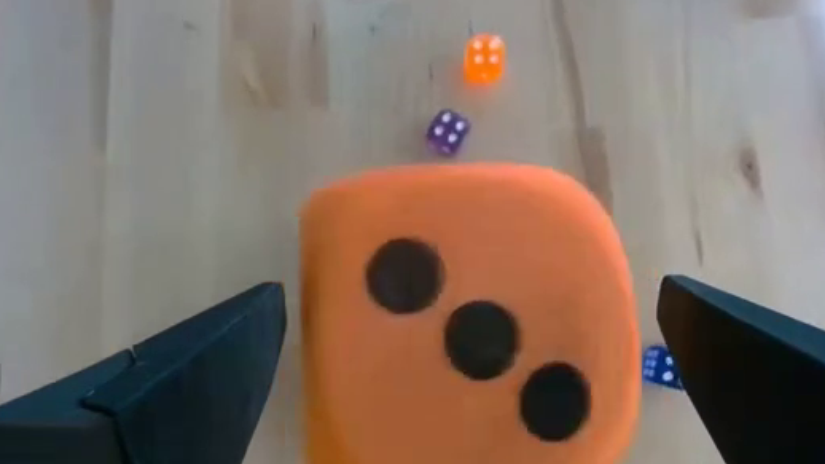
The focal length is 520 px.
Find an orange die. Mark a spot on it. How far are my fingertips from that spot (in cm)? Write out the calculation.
Where the fingertips would meet: at (486, 307), depth ≈ 10.9 cm
Orange die: at (470, 337), depth ≈ 10.9 cm
Ahead = object depth - fingertip depth = 10.9 - 10.9 = 0.0 cm
Right of the fingertips ≈ -0.3 cm
Down from the fingertips ≈ 0.6 cm
Total distance = √(ahead² + right² + down²) = √(0.0² + (-0.3)² + 0.6²) = 0.7 cm
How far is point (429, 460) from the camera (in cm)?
10.3
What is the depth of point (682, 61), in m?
0.221
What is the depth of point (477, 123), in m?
0.211
